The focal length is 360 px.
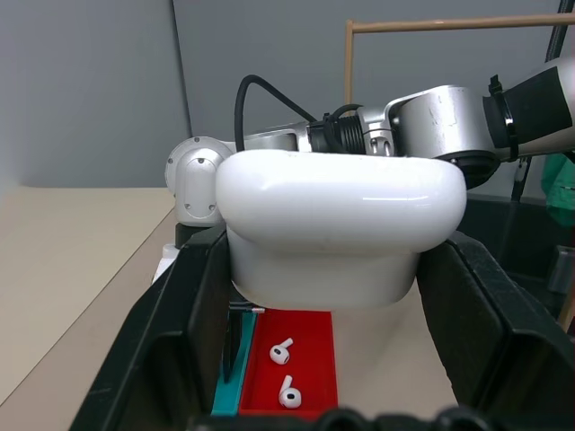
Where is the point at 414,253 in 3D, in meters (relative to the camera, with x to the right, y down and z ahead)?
(0.031, 0.009, 0.085)

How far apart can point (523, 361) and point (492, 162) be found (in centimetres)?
21.8

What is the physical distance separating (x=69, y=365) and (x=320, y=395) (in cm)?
24.5

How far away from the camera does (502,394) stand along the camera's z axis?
6.4 centimetres

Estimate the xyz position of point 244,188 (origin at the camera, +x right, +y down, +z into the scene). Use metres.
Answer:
(-0.008, -0.006, 0.071)

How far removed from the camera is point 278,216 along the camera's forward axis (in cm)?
7.1

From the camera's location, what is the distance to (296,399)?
11.00 inches

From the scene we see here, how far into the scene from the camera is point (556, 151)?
0.255 metres

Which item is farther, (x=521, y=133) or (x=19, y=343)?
(x=19, y=343)

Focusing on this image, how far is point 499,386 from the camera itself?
0.063 m

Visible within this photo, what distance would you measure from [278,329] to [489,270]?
30.3 cm

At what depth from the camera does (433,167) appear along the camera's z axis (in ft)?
0.245

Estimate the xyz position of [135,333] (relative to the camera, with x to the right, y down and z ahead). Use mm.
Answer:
(-27, 21, 62)

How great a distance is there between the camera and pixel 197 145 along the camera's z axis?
10.47 inches

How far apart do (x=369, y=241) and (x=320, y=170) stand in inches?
0.71

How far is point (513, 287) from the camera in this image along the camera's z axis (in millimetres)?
66

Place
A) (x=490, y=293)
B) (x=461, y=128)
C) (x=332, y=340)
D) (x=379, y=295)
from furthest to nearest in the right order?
1. (x=332, y=340)
2. (x=461, y=128)
3. (x=379, y=295)
4. (x=490, y=293)

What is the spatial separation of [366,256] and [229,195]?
0.113ft

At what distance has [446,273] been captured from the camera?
3.06 inches

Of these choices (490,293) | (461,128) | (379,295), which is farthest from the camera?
(461,128)

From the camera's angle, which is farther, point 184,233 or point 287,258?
point 184,233

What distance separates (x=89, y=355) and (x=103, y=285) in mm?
120

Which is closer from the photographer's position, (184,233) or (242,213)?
(242,213)
